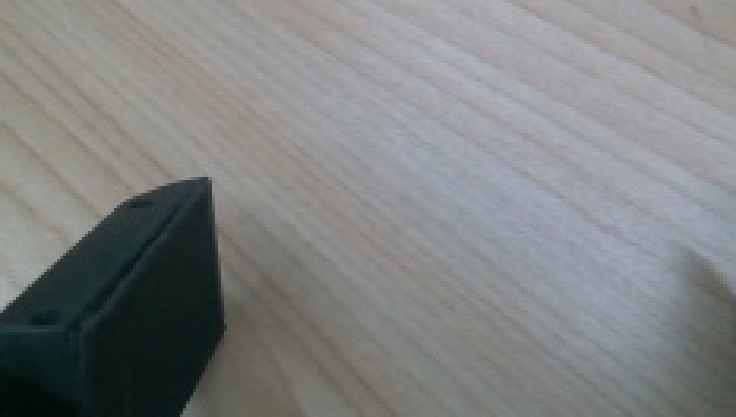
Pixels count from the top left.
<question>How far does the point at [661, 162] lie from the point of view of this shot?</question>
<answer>about 0.111 metres</answer>
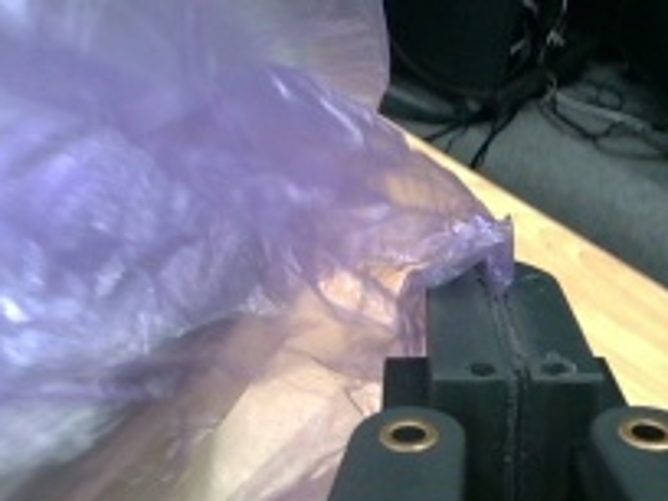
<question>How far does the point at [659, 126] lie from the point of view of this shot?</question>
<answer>about 1.802 metres</answer>
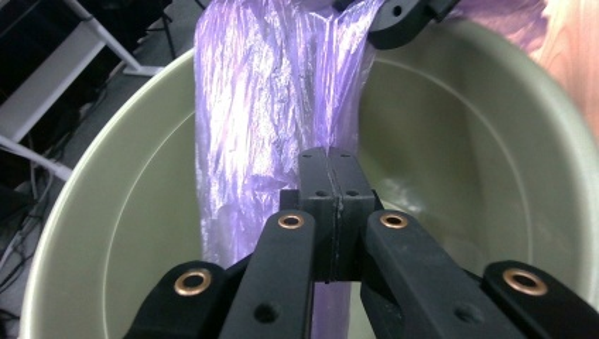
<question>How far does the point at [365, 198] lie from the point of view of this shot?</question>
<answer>about 0.082 metres</answer>
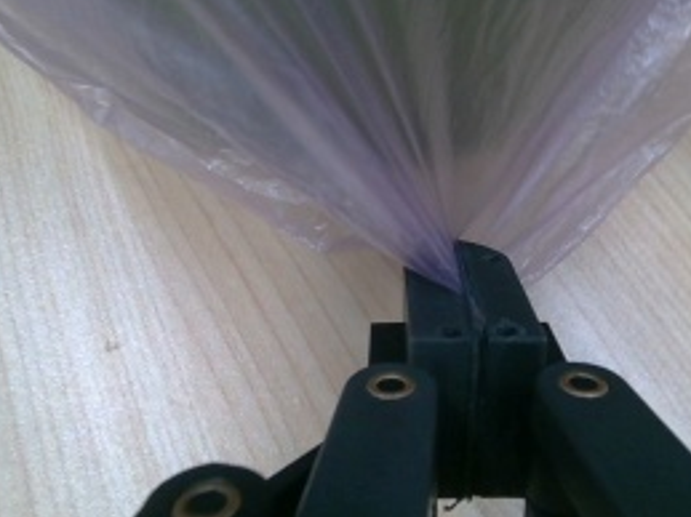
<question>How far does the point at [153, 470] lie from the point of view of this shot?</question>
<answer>about 0.119 metres</answer>
